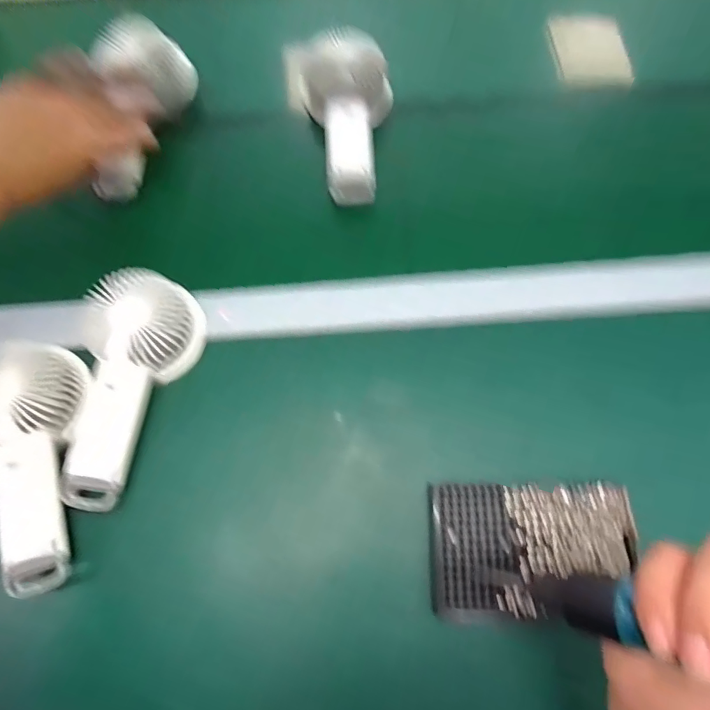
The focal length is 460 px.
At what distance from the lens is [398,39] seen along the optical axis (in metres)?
0.508

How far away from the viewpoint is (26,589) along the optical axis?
0.309 m

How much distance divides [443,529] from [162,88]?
1.589 ft

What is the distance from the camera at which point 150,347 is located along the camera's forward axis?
351 millimetres

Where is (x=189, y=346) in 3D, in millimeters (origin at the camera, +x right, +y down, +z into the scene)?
(-138, -7, 381)

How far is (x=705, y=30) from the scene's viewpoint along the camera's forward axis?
542 mm

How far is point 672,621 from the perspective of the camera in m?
0.186

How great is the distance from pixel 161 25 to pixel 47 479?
1.605 ft

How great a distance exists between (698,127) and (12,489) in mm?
812

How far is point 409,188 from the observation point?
547 millimetres

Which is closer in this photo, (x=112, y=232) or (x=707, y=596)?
(x=707, y=596)

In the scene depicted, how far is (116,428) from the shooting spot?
33.8 centimetres

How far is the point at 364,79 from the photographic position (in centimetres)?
45.6

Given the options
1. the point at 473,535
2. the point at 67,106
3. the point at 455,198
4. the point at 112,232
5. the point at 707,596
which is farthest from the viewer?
the point at 455,198

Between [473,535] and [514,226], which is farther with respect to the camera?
[514,226]

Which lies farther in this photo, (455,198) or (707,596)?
(455,198)

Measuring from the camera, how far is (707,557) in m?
0.191

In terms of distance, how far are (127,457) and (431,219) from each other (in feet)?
1.363

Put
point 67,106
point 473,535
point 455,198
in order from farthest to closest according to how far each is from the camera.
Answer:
point 455,198 > point 67,106 > point 473,535

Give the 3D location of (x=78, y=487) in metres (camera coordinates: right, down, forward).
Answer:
(-0.198, 0.095, 0.328)

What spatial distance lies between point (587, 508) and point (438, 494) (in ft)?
0.350

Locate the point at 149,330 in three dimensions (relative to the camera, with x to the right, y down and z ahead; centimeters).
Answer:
(-15.7, -1.9, 35.0)

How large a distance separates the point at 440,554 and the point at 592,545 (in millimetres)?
107
